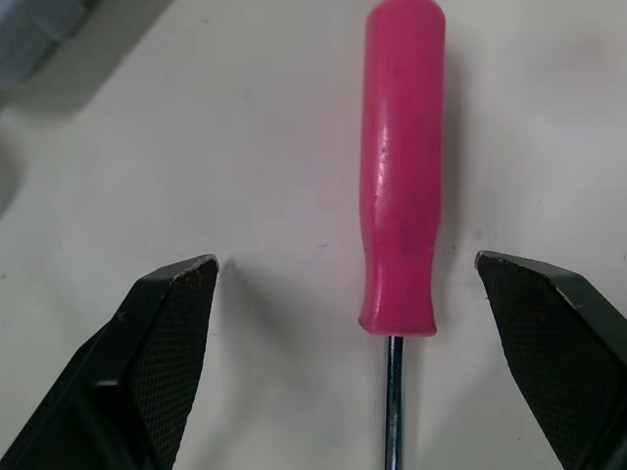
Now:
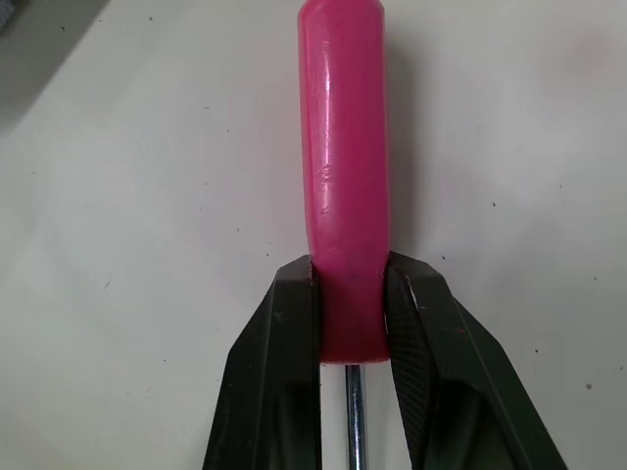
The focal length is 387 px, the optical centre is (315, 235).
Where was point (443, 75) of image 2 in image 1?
[474, 73]
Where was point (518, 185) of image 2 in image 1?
[549, 171]
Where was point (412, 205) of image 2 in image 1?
[452, 187]
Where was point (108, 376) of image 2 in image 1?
hidden
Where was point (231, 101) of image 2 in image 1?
[281, 93]
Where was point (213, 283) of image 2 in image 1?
[260, 263]
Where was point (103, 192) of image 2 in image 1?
[155, 176]
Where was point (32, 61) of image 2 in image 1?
[97, 57]
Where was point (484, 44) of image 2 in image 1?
[510, 47]
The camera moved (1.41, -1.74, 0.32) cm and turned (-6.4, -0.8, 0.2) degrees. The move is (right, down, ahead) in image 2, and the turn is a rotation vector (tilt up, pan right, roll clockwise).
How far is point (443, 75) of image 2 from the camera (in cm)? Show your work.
Same point in image 1: (474, 73)
Lens distortion: small
With the camera's turn undone = (474, 73) rotated by (6.4, 0.8, -0.2) degrees = (489, 18)
Shift in y = 18 - 75 = -57 px
Pixels from centre = 18 - 235 = -217 px
Depth = (focal length · move down - pixels from centre · move ahead) / shift = (387 · (-1.74) - (-217) · 0.32) / (-57) = (-673.38 - (-69.44)) / (-57) = -603.94 / (-57) = 10.6 cm
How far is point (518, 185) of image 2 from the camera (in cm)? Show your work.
Same point in image 1: (549, 171)
Lens distortion: small
With the camera's turn undone = (549, 171) rotated by (6.4, 0.8, -0.2) degrees = (562, 124)
Shift in y = 124 - 185 = -61 px
Pixels from centre = 124 - 235 = -111 px
Depth = (focal length · move down - pixels from centre · move ahead) / shift = (387 · (-1.74) - (-111) · 0.32) / (-61) = (-673.38 - (-35.52)) / (-61) = -637.86 / (-61) = 10.5 cm
